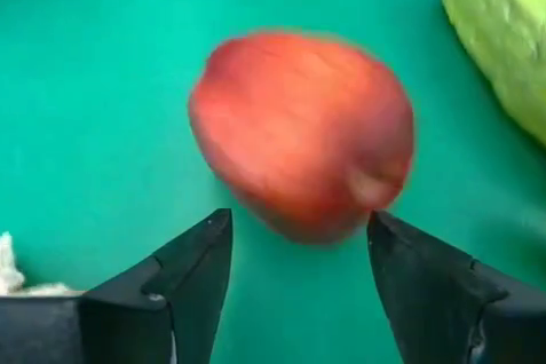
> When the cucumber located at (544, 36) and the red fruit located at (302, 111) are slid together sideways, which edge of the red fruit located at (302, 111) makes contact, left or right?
right
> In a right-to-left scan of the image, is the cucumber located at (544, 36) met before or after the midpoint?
before
